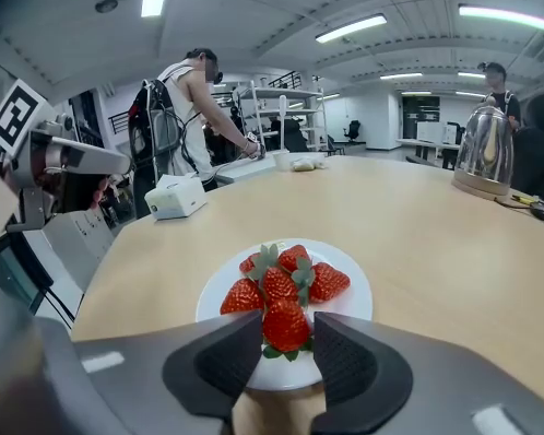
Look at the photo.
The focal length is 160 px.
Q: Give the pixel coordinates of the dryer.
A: dryer not visible
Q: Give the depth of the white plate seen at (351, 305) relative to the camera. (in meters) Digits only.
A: 0.106
